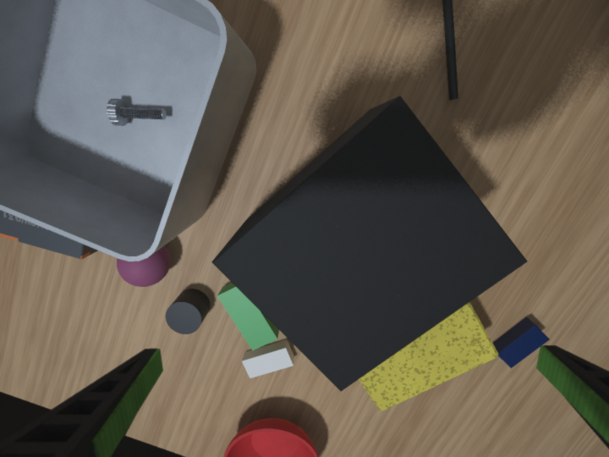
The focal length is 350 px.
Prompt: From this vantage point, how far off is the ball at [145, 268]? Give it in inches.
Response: Maybe 10.4 inches.

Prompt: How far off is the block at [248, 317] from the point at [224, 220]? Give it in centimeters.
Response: That's roughly 8.5 centimeters.

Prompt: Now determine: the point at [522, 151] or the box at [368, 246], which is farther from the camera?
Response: The point at [522, 151] is further.

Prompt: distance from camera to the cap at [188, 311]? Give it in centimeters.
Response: It's roughly 28.5 centimeters from the lens.

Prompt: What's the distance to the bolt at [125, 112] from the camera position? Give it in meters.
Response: Around 0.254 meters.

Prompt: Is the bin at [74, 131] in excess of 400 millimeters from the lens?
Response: No.

